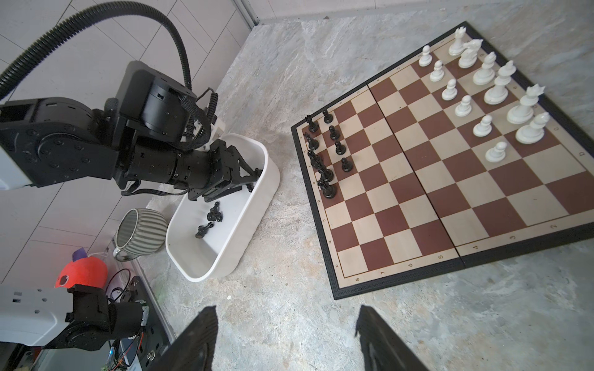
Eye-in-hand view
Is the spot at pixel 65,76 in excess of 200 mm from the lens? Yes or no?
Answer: yes
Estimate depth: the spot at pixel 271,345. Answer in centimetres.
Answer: 30.8 cm
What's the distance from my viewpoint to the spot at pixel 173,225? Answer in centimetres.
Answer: 41.4 cm
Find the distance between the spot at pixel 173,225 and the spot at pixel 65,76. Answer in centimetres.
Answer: 40.3 cm
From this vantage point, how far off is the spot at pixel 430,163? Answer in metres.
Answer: 0.263 m
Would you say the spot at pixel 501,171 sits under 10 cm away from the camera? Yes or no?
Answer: no
